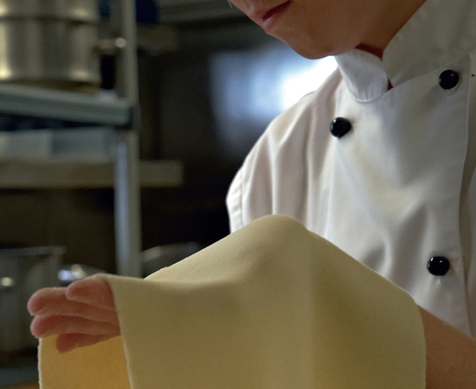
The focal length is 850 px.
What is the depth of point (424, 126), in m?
1.047
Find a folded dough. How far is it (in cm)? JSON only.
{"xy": [253, 324], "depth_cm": 73.4}
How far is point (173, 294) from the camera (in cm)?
70.5
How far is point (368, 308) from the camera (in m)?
0.798
